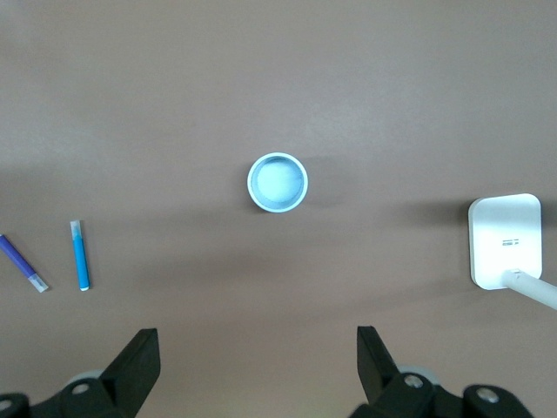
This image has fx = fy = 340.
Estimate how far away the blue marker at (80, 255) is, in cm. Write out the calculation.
Real size ≈ 13.1 cm
Edge pixels: (75, 220), (85, 290)
Size in the image = sqrt((85 - 75)^2 + (290 - 220)^2) = 71 px
Distance from the camera = focal length * real size / size in the image = 340 * 13.1 / 71 = 62.7 cm
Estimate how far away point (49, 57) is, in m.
0.575
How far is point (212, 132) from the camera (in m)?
0.589
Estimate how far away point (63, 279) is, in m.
0.632
